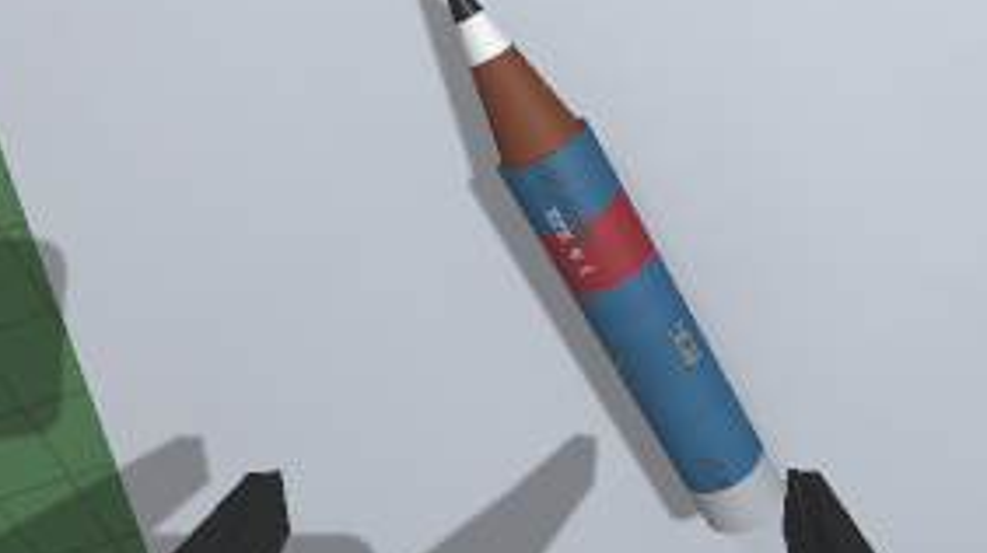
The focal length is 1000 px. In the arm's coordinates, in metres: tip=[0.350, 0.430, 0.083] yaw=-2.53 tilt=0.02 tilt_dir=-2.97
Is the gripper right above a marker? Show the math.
Marker: at (617, 278)
Where the gripper would land: (549, 316)
Error right in the image ≈ 0.013 m
Error up in the image ≈ 0.017 m
Image right, in the arm's axes = (cos(yaw), sin(yaw)) = (cos(-2.53), sin(-2.53)) = (-0.819, -0.574)
Image up, in the arm's axes = (-sin(yaw), cos(yaw)) = (0.574, -0.819)
Move = error right × image right + error up × image up = 0.013 × (-0.819, -0.574) + 0.017 × (0.574, -0.819) = (-0.001, -0.021) m
Target = tip + move = (0.350, 0.430) + (-0.001, -0.021) = (0.349, 0.409) m
Distance to move = √((-0.001)² + (-0.021)²) = 0.021 m
Lined up (within 0.02 m)? 0.021 ≥ 0.02, so no
